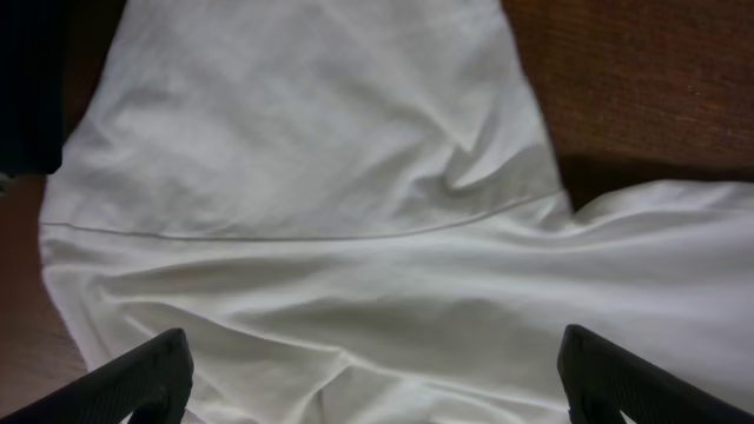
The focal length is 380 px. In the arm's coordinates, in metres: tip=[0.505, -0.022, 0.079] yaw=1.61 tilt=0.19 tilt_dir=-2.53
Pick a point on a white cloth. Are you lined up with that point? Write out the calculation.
White cloth: pixel (308, 210)
Spot straight below the gripper: (396, 232)
Gap right in the image ≈ -0.042 m
Gap up in the image ≈ 0.009 m
Image right, in the arm's axes = (cos(yaw), sin(yaw)) = (cos(1.61), sin(1.61)) = (-0.039, 0.999)
Image up, in the arm's axes = (-sin(yaw), cos(yaw)) = (-0.999, -0.039)
Move = gap right × image right + gap up × image up = -0.042 × (-0.039, 0.999) + 0.009 × (-0.999, -0.039) = (-0.007, -0.042) m
New position = tip + move = (0.505, -0.022) + (-0.007, -0.042) = (0.498, -0.064) m
Length of the move = √((-0.007)² + (-0.042)²) = 0.043 m
Lined up (within 0.02 m)? 0.043 ≥ 0.02, so no
